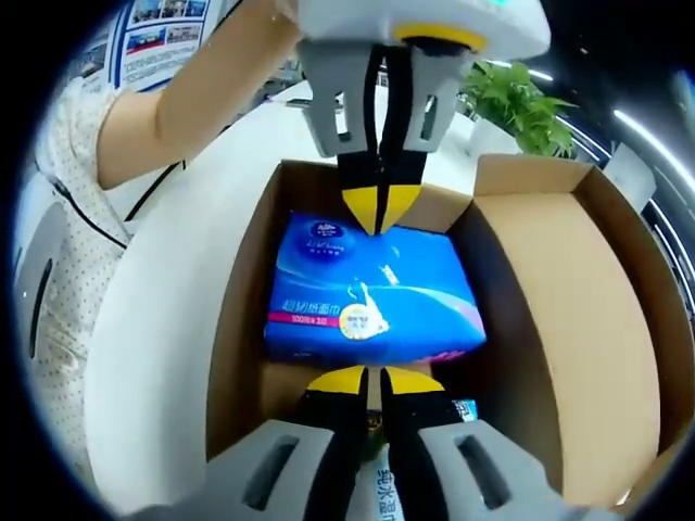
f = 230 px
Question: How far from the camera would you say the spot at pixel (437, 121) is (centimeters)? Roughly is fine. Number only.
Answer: 10

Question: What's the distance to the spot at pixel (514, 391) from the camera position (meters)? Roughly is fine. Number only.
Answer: 0.10

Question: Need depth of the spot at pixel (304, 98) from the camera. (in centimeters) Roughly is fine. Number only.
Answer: 54

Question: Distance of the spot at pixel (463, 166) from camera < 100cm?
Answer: yes

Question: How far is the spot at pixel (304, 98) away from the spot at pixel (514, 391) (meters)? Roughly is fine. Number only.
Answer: 0.78

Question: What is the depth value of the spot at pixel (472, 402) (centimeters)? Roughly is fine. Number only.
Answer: 10

